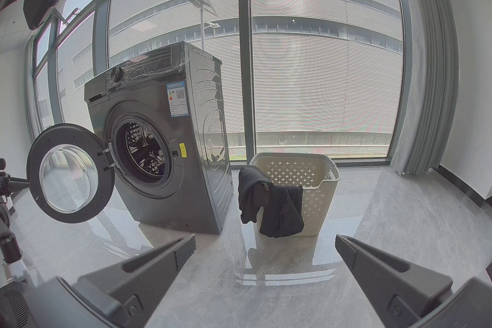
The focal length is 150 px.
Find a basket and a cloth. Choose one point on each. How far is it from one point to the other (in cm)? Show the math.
Basket: at (314, 172), depth ≈ 78.4 cm
Cloth: at (281, 201), depth ≈ 55.3 cm
Gap across the image ≈ 22.9 cm
Depth gap = 78.4 − 55.3 = 23.1 cm
Straight-line distance = √(gap across the image² + depth gap²) = √(22.9² + 23.1²) = 32.5 cm
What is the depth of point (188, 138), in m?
0.480
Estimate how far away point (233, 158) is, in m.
1.336
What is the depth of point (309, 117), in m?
1.246
